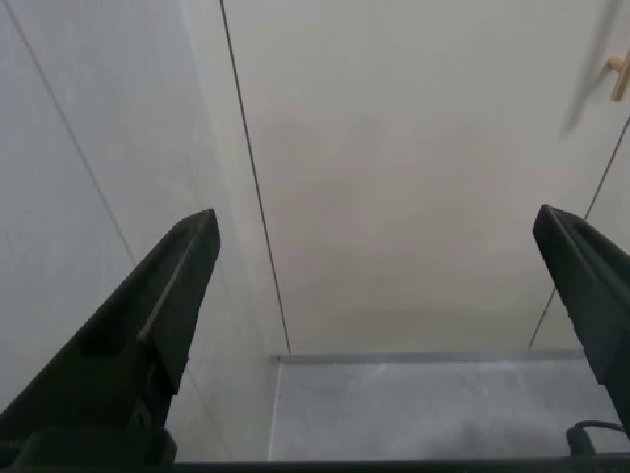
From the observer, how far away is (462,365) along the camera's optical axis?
754mm

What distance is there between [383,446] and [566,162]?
0.50 metres

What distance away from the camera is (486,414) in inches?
27.39

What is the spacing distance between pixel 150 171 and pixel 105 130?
5.4 centimetres

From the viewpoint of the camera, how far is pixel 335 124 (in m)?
0.41

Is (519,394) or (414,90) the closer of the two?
(414,90)

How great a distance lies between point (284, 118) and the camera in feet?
1.34

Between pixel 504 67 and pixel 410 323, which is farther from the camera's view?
pixel 410 323

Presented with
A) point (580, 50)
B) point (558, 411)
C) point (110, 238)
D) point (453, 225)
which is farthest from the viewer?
point (558, 411)

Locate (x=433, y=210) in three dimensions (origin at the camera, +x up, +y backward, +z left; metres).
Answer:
(0.030, -0.488, -0.138)

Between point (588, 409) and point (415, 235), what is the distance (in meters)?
0.49

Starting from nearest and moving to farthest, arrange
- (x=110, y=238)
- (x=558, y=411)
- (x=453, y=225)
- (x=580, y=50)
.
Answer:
(x=110, y=238) < (x=580, y=50) < (x=453, y=225) < (x=558, y=411)

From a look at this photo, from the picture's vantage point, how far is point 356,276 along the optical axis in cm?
56.2

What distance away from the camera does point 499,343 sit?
2.214ft

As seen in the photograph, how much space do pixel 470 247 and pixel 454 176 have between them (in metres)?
0.12

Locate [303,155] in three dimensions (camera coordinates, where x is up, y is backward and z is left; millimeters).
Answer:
(82, -437, 11)

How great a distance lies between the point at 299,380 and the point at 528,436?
15.51 inches

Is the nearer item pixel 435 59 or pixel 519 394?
pixel 435 59

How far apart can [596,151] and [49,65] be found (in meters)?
0.48

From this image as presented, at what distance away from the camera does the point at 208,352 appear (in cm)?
39.8

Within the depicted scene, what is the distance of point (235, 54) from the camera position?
14.54 inches

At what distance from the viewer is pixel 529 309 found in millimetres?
614

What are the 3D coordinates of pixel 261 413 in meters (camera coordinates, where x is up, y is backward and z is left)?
(-0.257, -0.624, 0.077)
